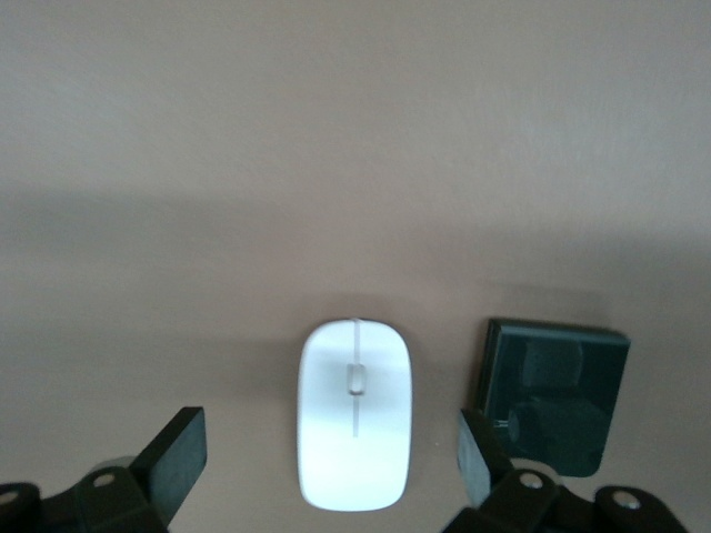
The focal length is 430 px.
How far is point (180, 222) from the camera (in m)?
0.21
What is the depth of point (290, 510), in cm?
24.6
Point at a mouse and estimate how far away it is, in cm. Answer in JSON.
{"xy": [353, 424], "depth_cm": 21.0}
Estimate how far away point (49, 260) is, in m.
0.21
